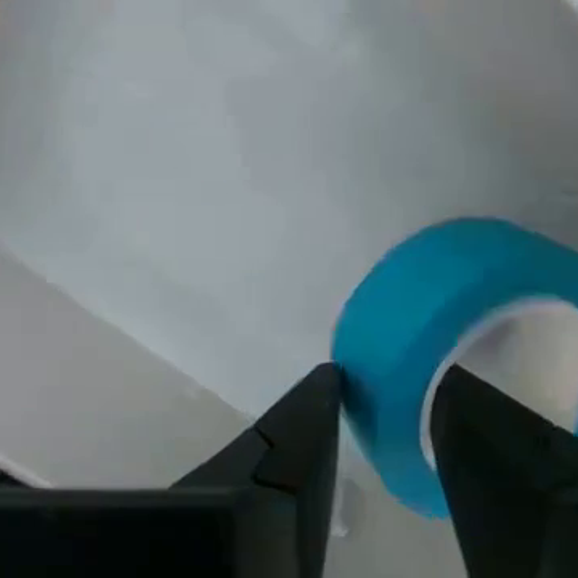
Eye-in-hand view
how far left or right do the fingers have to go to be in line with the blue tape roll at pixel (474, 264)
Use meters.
right: 0.016
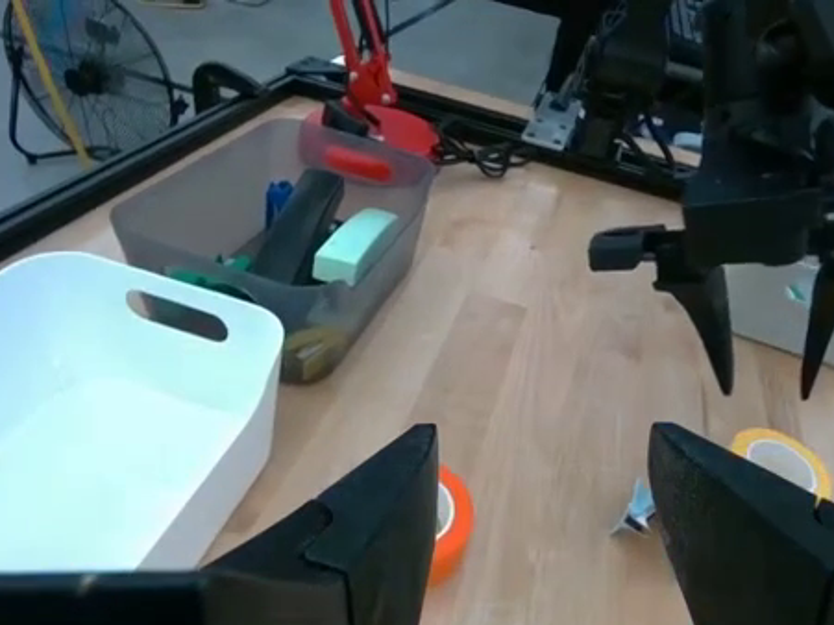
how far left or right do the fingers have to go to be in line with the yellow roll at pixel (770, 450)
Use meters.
right: 0.166
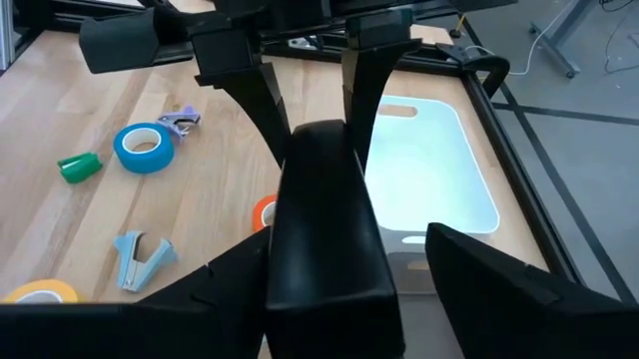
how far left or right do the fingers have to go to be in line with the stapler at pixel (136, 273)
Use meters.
left: 0.184
